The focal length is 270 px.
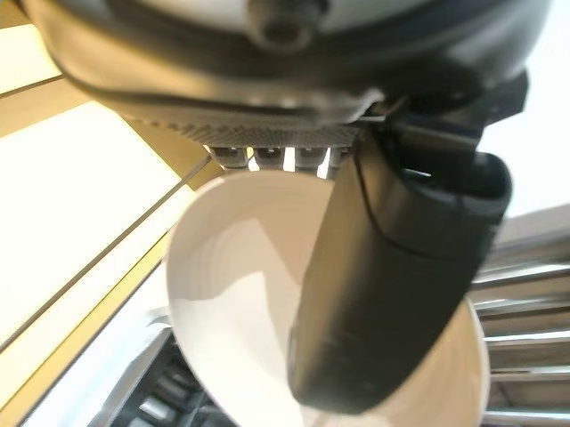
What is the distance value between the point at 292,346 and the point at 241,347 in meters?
0.112

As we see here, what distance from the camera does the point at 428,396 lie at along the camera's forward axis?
0.134 m

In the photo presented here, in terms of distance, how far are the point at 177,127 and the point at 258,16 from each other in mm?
37

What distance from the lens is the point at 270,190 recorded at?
0.133 m

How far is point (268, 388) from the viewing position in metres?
0.185

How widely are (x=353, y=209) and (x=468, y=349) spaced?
0.102m

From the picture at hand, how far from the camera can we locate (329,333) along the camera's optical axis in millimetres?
72

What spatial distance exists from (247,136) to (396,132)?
1.48 inches

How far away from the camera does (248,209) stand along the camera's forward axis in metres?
0.147

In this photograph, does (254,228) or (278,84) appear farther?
(254,228)

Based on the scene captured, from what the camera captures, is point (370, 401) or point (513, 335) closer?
point (370, 401)

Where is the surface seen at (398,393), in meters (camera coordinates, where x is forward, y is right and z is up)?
(0.150, 0.056, -0.094)

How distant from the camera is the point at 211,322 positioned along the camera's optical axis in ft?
0.584

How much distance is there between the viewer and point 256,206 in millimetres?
145

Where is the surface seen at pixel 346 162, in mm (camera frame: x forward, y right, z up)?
(65, 12, 15)

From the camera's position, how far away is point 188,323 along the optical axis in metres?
0.172

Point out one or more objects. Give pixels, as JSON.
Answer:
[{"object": "white plate", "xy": [232, 311]}]

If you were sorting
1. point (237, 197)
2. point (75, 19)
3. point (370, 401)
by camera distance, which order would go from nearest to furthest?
1. point (75, 19)
2. point (370, 401)
3. point (237, 197)
